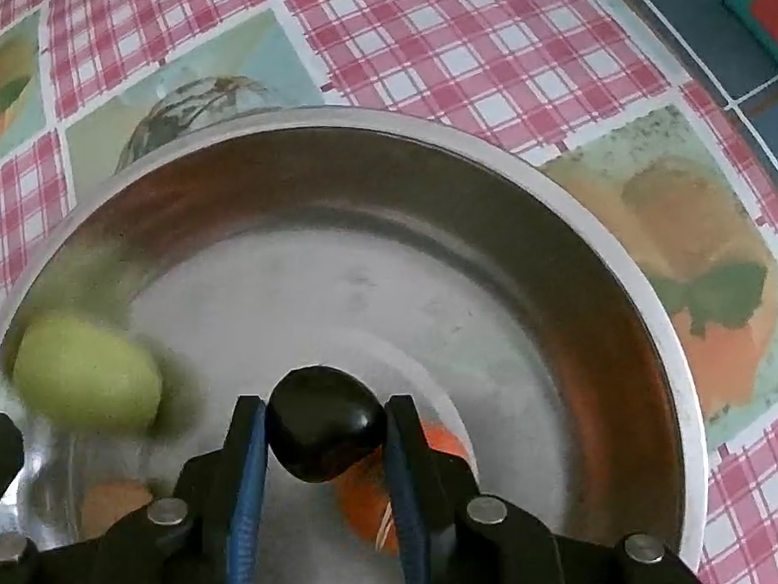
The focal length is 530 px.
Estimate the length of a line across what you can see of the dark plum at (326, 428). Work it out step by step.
Physical size ≈ 2.8 cm
Endpoints: (289, 372), (352, 467)
Size in the image = √((352 - 289)² + (467 - 372)²) = 114 px
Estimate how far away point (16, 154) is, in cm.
23.6
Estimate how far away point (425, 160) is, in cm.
15.2
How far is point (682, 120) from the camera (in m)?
0.163
